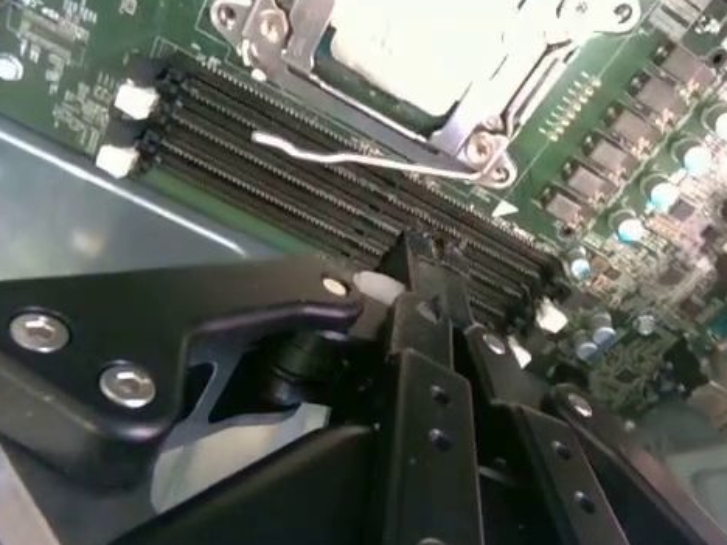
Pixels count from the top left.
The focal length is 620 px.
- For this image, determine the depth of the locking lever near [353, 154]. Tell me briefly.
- Seen from the camera, the locking lever near [353, 154] lies at a depth of 19.5 cm.
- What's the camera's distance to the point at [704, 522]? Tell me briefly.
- The point at [704, 522] is at a depth of 9.4 cm.
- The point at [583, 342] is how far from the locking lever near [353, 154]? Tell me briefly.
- distance from the locking lever near [353, 154] to the point at [583, 342] is roughly 10.9 cm
